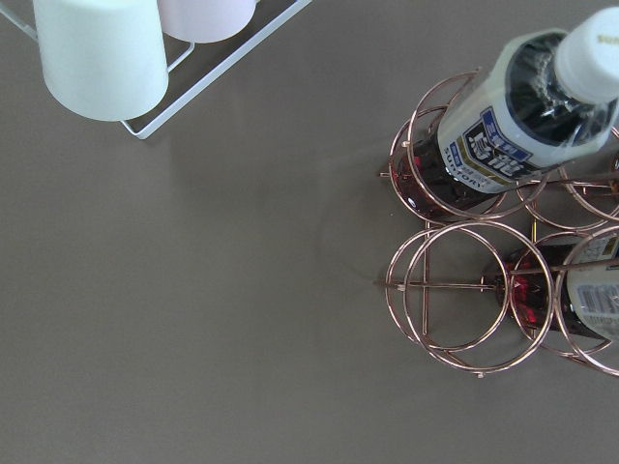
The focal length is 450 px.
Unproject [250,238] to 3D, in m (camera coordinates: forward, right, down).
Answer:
(0.367, -0.049, 0.003)

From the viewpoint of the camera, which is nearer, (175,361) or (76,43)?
(76,43)

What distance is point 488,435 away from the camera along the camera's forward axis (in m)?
0.361

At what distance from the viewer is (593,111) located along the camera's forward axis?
18.0cm

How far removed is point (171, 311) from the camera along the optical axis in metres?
0.364

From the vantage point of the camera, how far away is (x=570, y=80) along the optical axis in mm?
166

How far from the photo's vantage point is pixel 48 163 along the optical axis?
0.369 m

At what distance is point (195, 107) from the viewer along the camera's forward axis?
0.372 m

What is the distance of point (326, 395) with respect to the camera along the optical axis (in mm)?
362

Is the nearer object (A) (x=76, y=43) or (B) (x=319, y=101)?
(A) (x=76, y=43)

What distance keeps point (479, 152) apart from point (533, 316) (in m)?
0.158

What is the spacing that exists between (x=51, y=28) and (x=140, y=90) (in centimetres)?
5.5

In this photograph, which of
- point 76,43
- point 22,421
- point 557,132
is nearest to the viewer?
point 557,132

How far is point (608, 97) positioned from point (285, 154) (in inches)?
9.56

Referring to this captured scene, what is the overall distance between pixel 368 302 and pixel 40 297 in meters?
0.267

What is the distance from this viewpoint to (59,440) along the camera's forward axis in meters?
0.359

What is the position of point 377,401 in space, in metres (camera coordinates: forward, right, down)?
(0.362, 0.054, 0.134)

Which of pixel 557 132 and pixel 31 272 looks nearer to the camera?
pixel 557 132

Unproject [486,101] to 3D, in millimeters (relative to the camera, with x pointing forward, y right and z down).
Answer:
(199, 78, -59)

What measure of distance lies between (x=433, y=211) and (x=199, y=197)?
0.186 m

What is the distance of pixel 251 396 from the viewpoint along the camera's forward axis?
361 millimetres

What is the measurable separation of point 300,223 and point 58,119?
0.217 m

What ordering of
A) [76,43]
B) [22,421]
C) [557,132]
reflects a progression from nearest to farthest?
[557,132] → [76,43] → [22,421]
